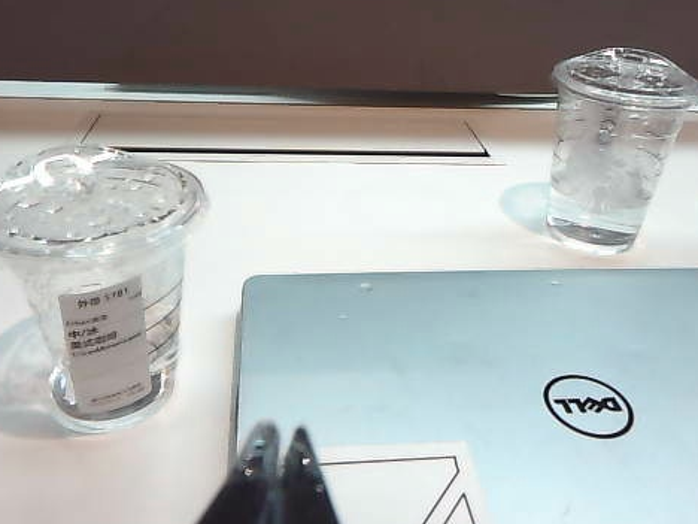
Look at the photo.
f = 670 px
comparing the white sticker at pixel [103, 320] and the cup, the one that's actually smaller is the white sticker.
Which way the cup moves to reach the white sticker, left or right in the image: left.
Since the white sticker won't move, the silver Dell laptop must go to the left in the image to meet it.
